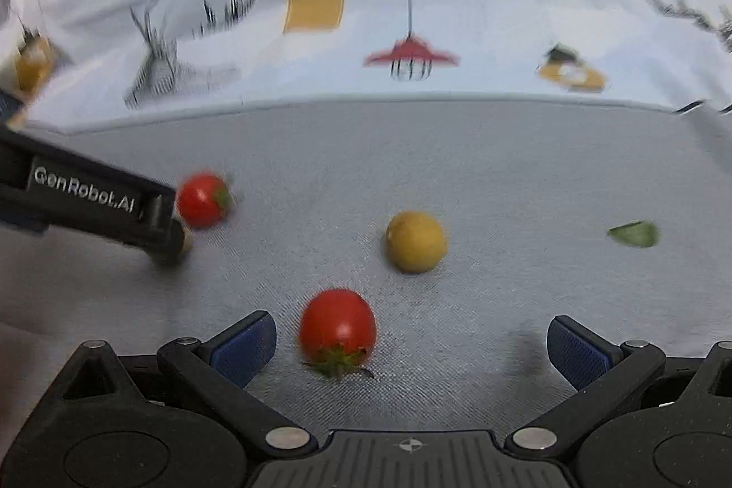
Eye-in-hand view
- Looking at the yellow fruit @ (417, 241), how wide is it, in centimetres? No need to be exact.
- About 3 centimetres.
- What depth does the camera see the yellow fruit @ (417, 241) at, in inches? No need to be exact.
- Roughly 7 inches from the viewpoint.
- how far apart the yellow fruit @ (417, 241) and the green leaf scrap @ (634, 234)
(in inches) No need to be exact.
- Approximately 5 inches.
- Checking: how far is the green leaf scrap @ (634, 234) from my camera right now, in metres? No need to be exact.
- About 0.20 metres.
